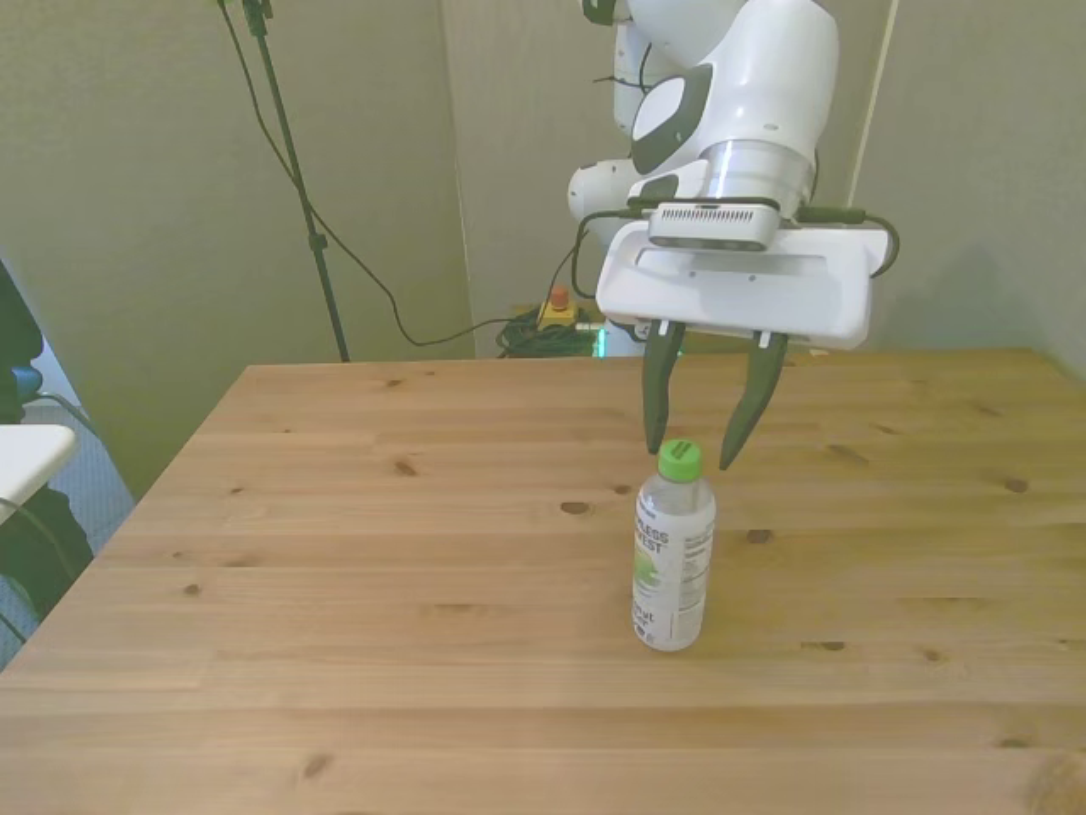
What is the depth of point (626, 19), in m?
0.83
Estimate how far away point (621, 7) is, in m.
0.81
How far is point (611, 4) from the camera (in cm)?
80.8
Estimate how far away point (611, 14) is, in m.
0.82
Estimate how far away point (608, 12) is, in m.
0.82
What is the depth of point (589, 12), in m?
0.83
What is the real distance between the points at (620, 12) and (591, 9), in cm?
3.6
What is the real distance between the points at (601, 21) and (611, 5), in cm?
3.4
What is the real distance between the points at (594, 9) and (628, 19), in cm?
4.6
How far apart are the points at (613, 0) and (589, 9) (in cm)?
3.6
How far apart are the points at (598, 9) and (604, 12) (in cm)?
0.9
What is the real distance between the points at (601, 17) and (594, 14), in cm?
1.0
